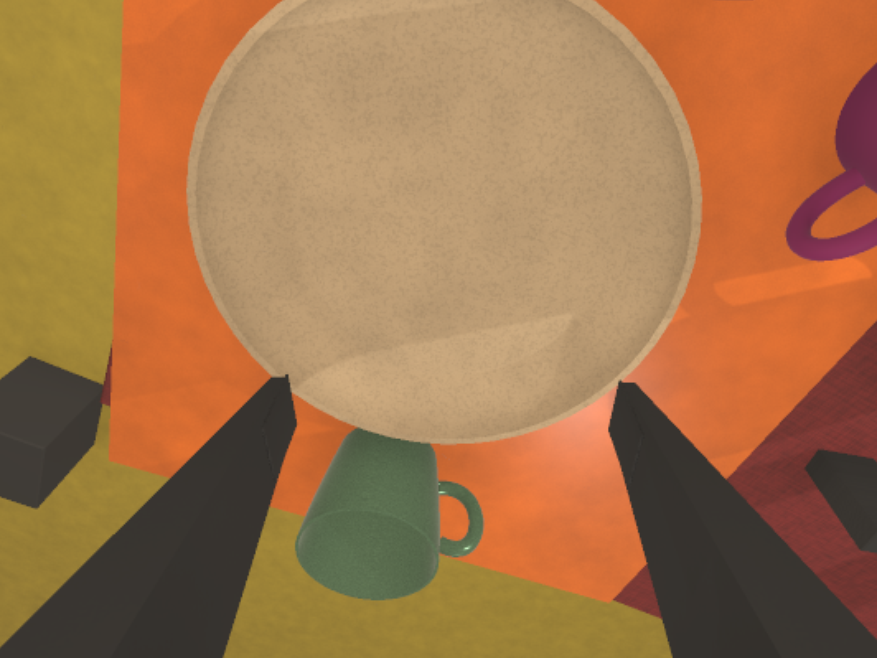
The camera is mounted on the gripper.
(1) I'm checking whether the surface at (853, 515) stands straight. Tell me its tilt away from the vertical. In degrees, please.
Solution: 0°
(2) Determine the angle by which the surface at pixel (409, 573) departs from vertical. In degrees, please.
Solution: 3°
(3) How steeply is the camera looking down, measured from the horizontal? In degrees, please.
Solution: 59°
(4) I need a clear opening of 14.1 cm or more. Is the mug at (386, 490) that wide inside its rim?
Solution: nope
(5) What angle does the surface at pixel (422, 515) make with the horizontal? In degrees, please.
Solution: 87°
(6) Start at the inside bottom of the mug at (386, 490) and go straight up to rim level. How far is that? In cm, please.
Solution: 7.8 cm
